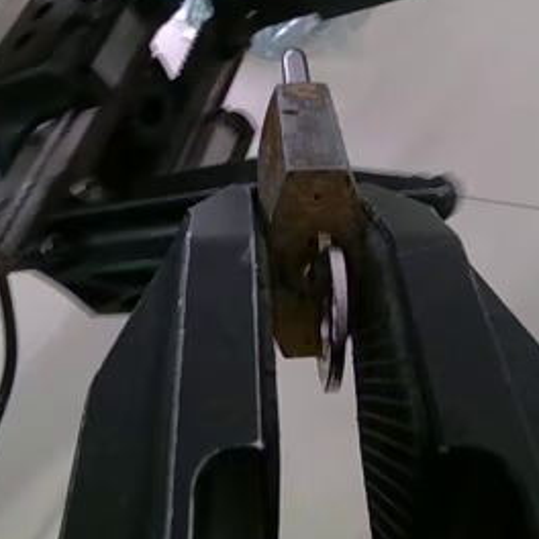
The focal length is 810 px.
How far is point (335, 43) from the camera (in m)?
0.488
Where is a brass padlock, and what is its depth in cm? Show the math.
Pixel: (301, 211)
Edge pixels: (265, 225), (364, 215)
Apparent span = sqrt((364 - 265)^2 + (225 - 215)^2) = 100 px
Real span: about 1.1 cm
Depth = focal length * real span / apparent span = 810 * 1.1 / 100 = 8.9 cm
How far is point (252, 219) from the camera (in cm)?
8.4
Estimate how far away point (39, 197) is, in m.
0.147
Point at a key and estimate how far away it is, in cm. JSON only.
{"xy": [331, 325], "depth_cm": 8.1}
